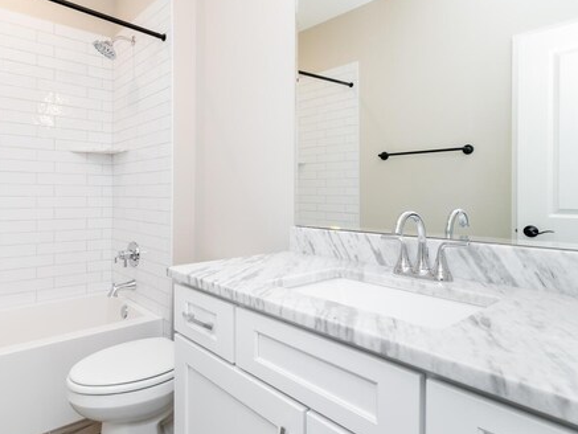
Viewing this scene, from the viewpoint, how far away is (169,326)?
1991mm

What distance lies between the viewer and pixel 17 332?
213 cm

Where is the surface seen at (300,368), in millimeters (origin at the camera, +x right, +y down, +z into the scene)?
(20, 319, 812)

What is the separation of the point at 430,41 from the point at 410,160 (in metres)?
0.37

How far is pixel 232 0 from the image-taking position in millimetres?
1787

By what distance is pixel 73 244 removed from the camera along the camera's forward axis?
2409 millimetres

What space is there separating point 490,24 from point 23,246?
258 centimetres

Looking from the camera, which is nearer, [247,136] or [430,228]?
[430,228]

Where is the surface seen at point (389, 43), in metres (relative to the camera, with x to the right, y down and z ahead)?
(0.33, -0.59, 1.32)

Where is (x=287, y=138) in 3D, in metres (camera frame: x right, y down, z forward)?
(-0.01, -0.33, 1.58)

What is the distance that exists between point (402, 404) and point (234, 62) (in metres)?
1.62

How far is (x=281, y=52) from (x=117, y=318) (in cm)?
192

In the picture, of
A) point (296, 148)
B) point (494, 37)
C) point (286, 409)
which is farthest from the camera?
point (296, 148)

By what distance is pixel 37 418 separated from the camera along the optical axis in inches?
65.3

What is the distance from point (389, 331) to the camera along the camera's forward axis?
68 centimetres

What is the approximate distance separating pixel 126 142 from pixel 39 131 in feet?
1.80

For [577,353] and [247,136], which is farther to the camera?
[247,136]

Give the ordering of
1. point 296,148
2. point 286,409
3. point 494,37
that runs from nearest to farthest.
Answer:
point 286,409, point 494,37, point 296,148

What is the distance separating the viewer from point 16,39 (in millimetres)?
2116

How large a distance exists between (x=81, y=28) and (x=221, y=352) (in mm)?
2489

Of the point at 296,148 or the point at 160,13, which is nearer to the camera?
the point at 296,148

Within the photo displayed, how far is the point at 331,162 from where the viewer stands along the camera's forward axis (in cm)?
151

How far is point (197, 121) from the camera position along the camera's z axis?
2.03 m
